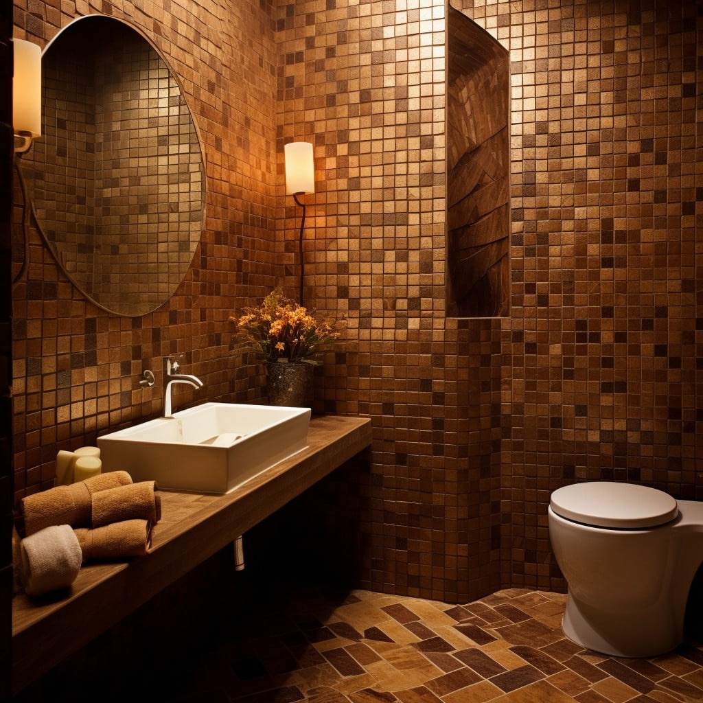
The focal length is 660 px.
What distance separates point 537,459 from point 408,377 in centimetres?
66

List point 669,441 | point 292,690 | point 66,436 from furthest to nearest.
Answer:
point 669,441
point 292,690
point 66,436

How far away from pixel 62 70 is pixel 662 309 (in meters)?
2.29

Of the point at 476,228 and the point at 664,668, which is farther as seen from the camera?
the point at 476,228

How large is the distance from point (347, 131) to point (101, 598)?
2.18m

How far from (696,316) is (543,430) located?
753mm

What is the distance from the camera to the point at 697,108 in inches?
102

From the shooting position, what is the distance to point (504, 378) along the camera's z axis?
2.81m

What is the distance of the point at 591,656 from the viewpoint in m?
2.32

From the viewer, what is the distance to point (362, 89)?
279 centimetres

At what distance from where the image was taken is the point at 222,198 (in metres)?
2.51

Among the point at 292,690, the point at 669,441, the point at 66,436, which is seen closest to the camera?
the point at 66,436

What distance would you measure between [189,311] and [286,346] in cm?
43

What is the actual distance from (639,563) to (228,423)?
150cm

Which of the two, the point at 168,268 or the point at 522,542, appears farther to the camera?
the point at 522,542

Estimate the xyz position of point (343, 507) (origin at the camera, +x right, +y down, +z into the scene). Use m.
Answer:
(-0.03, 0.69, 2.88)

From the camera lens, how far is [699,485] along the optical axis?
8.62 ft

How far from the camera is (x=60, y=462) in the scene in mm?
1598

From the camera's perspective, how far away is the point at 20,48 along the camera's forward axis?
58.1 inches

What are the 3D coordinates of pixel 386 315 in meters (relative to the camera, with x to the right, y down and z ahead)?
(0.15, -0.15, 2.79)

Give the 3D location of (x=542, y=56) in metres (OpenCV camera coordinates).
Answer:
(0.79, -1.22, 2.71)

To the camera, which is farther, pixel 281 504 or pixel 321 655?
pixel 321 655

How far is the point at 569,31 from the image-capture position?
2680 millimetres
